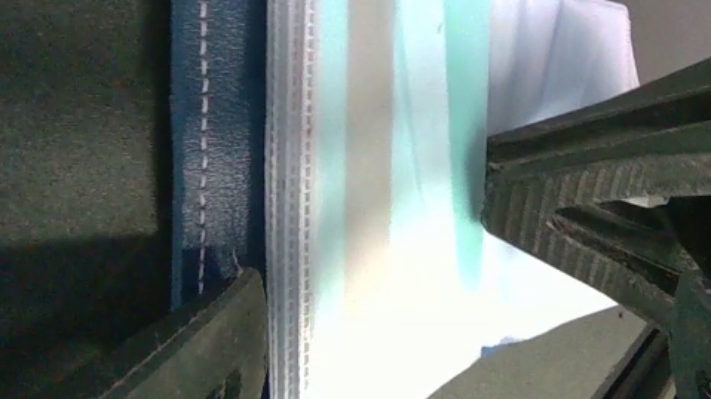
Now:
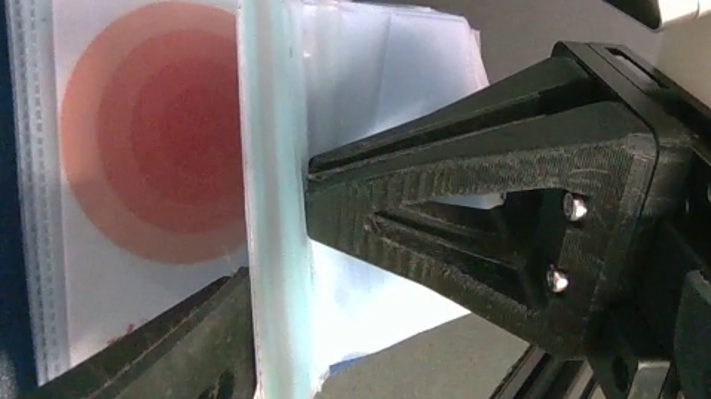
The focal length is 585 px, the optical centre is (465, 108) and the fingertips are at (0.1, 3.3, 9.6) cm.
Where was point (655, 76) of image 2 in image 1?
out of view
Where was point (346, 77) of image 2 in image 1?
[521, 58]
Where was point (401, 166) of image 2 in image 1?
[595, 159]
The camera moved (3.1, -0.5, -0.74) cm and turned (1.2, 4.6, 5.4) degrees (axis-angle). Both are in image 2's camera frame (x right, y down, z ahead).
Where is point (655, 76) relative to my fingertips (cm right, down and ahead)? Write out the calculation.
Match in image 1: out of view, so can't triangulate
Depth ≈ 16.2 cm
Right of the camera = (x - centre x) * depth / focal length = (655 - 465) * 16.2 / 585 = 5.3 cm
Down from the camera = (y - centre y) * depth / focal length = (76 - 108) * 16.2 / 585 = -0.9 cm
From the fingertips = (right, down, depth) - fingertips = (5.3, -0.9, 16.2) - (0.1, 3.3, 9.6) = (5.2, -4.2, 6.6) cm
Between the fingers? no
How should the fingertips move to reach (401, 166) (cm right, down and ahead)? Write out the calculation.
Match in image 1: (595, 159)
Lens distortion: small
Corrected for the turn = (595, 159) rotated by (-1.2, -4.6, -5.4) degrees = (551, 160)
Disparity in x = 551 - 401 = 150 px
Pixels from centre = 551 - 465 = 86 px
Depth = (focal length * move right - pixels from centre * move ahead) / disparity = (585 * 3.1 - 86 * (-0.74)) / 150 = (1813.5 - (-63.64)) / 150 = 1877.14 / 150 = 12.5 cm
Right of the camera = (x - centre x) * depth / focal length = (401 - 465) * 12.5 / 585 = -1.4 cm
Down from the camera = (y - centre y) * depth / focal length = (166 - 108) * 12.5 / 585 = 1.2 cm
From the fingertips = (right, down, depth) - fingertips = (-1.4, 1.2, 12.5) - (0.1, 3.3, 9.6) = (-1.5, -2.1, 2.9) cm
Between the fingers? no
